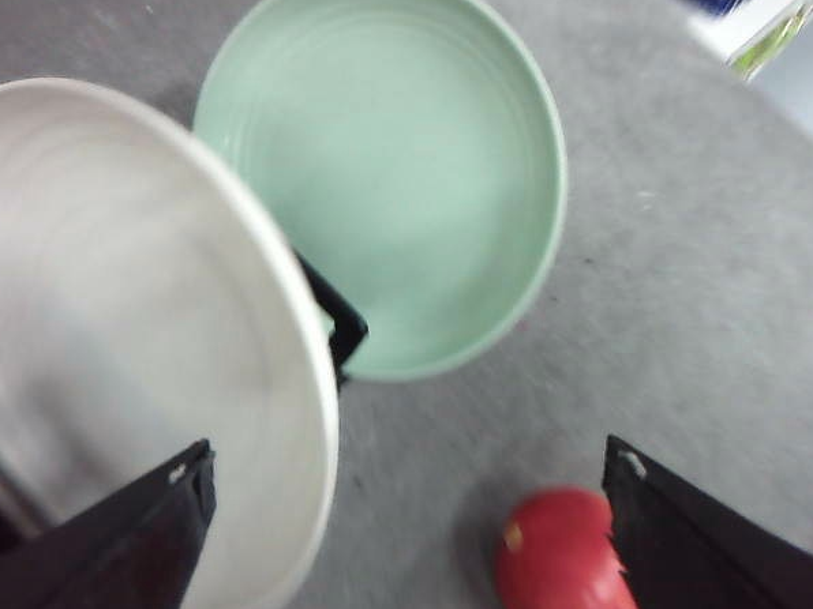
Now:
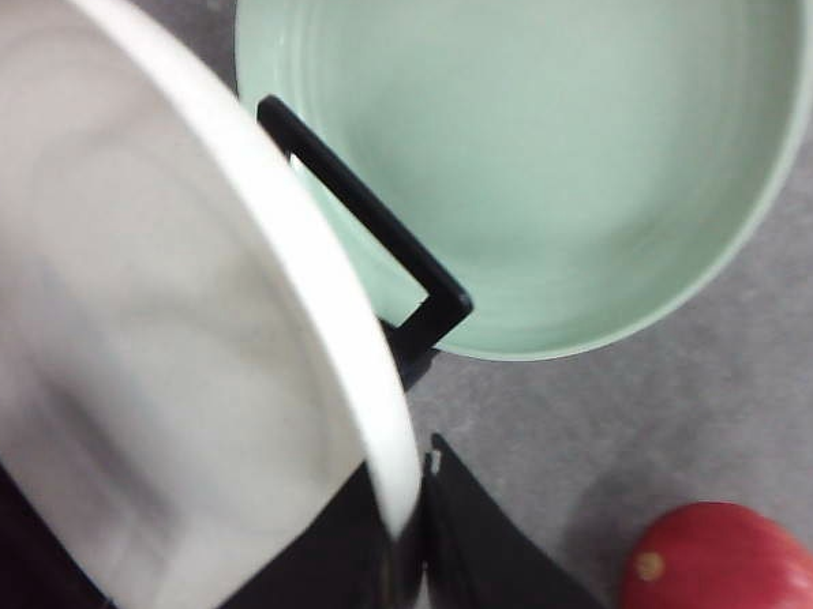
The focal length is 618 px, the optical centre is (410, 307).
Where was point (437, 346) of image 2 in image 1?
[343, 368]
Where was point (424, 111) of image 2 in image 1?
[333, 196]
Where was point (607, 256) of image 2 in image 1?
[466, 296]
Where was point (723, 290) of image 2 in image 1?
[566, 337]
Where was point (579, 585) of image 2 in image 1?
on the gripper
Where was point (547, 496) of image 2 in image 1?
[436, 496]
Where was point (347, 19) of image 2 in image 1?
[275, 132]
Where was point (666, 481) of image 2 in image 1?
[529, 482]
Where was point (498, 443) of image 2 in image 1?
[396, 454]
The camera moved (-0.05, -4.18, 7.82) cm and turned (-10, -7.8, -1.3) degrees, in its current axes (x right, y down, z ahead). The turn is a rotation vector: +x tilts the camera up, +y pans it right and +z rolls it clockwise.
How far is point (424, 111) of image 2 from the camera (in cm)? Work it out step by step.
Same point in image 1: (333, 196)
Lens distortion: small
With the camera's turn undone = (333, 196) rotated by (10, 7.8, 1.3) degrees = (420, 80)
Disparity in y = 80 - 111 = -31 px
Pixels from centre = 80 - 307 = -227 px
Depth = (focal length * move down - pixels from centre * move ahead) / disparity = (618 * (-4.18) - (-227) * 7.82) / (-31) = (-2583.24 - (-1775.14)) / (-31) = -808.1 / (-31) = 26.1 cm
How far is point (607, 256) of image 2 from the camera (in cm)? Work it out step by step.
Same point in image 1: (466, 296)
Lens distortion: small
With the camera's turn undone = (466, 296) rotated by (10, 7.8, 1.3) degrees = (556, 187)
Disparity in y = 187 - 256 = -69 px
Pixels from centre = 187 - 307 = -120 px
Depth = (focal length * move down - pixels from centre * move ahead) / disparity = (618 * (-4.18) - (-120) * 7.82) / (-69) = (-2583.24 - (-938.4)) / (-69) = -1644.84 / (-69) = 23.8 cm
